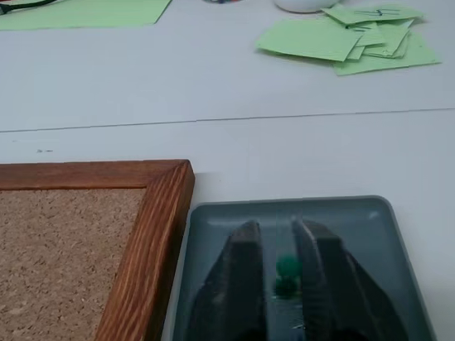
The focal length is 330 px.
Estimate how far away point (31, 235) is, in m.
0.150
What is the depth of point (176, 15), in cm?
34.4
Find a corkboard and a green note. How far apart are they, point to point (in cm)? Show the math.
Corkboard: at (55, 243), depth ≈ 14.5 cm
Green note: at (317, 38), depth ≈ 27.8 cm
Offset in the image plane ≈ 21.5 cm
Depth offset = 27.8 − 14.5 = 13.3 cm
Total distance = √(offset in the image plane² + depth offset²) = √(21.5² + 13.3²) = 25.3 cm
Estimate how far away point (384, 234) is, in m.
0.151
